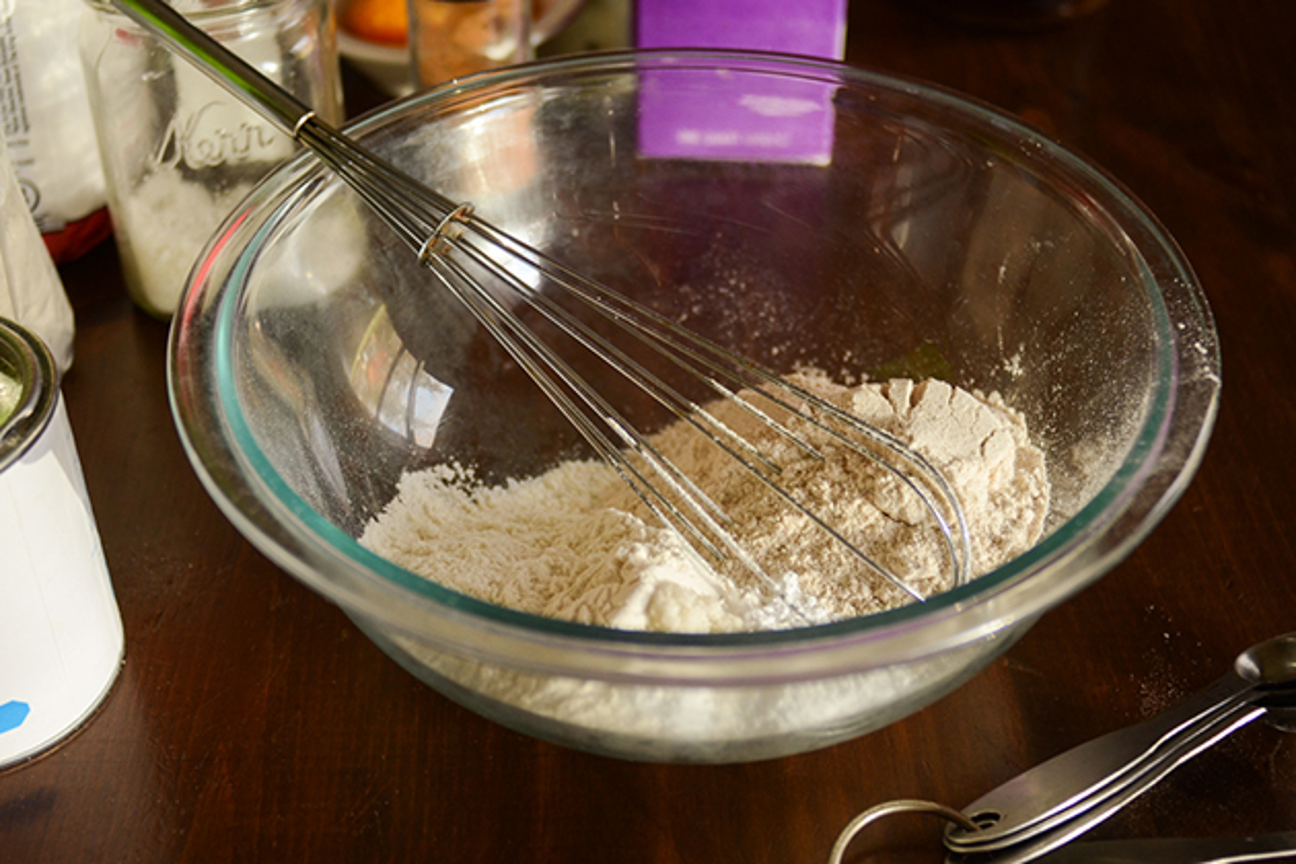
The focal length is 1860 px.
What's the camera's distance to point (x=801, y=350)?
(A) 88.6 cm
(B) 27.7 cm
(C) 158.5 cm
(D) 49.6 cm
D

Depth-wise, which is further back, the spoon handle seen at (x=1083, y=772) or point (x=75, y=229)?
(A) the spoon handle seen at (x=1083, y=772)
(B) point (x=75, y=229)
B

Which lies at the greater depth: point (x=595, y=714) or point (x=1074, y=377)?
(A) point (x=1074, y=377)
(B) point (x=595, y=714)
A

